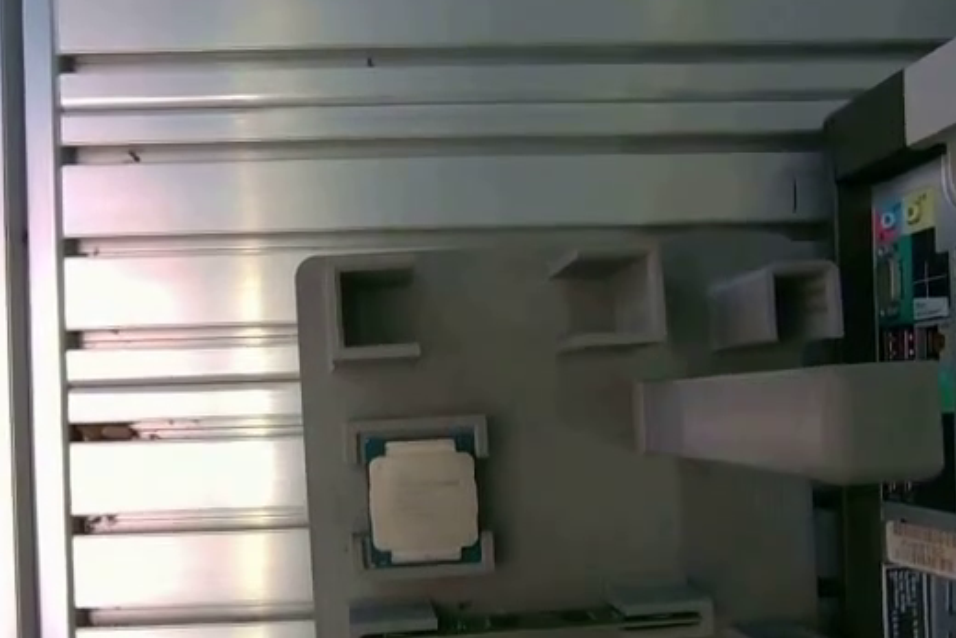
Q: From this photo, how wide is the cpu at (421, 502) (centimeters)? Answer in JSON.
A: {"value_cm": 4.4}
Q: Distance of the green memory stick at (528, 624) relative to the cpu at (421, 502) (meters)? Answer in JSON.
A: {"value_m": 0.067}
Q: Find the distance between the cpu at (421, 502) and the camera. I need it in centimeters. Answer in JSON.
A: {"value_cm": 29.3}
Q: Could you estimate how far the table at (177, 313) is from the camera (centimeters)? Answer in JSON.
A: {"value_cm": 31.2}
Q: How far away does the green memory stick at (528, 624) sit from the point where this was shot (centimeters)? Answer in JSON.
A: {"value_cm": 29.8}
